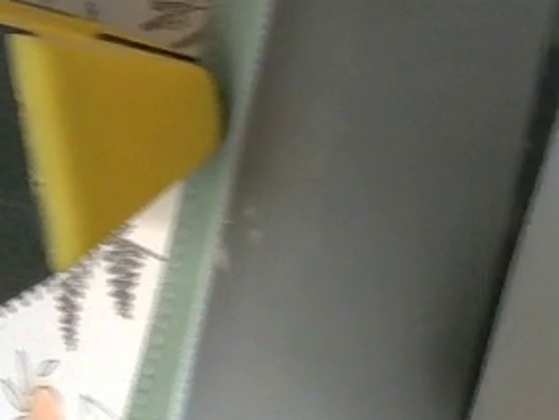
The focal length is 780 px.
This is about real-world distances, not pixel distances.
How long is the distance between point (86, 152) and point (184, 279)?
5.1 cm

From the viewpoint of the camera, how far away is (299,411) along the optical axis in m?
0.140

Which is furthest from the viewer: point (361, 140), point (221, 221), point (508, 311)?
point (221, 221)

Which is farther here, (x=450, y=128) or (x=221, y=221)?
(x=221, y=221)

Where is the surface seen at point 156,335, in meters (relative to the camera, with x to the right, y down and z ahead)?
(-0.025, 0.026, 0.165)

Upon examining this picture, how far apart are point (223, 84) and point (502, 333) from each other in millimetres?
75

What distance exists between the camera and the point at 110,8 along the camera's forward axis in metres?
0.176

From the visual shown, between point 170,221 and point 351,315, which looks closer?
point 351,315

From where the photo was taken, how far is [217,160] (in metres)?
0.154

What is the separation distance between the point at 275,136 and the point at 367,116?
20 millimetres

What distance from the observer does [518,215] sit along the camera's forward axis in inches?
4.43

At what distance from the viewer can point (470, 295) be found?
0.117 m

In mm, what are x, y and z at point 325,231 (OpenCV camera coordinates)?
(8, 4, 135)

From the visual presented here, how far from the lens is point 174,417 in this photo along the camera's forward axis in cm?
16.1

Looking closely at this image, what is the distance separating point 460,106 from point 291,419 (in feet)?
0.208

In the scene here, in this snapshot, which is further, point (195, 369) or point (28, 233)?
point (195, 369)

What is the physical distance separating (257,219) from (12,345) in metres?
0.082

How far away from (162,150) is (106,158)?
0.013m

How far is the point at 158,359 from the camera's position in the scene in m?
0.165

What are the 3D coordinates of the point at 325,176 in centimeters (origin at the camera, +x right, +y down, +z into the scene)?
(0.8, -0.6, 13.5)

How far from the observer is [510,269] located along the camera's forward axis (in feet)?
0.372

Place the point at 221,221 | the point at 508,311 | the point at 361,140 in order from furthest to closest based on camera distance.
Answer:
the point at 221,221 > the point at 361,140 > the point at 508,311

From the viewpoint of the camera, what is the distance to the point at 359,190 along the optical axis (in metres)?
0.130
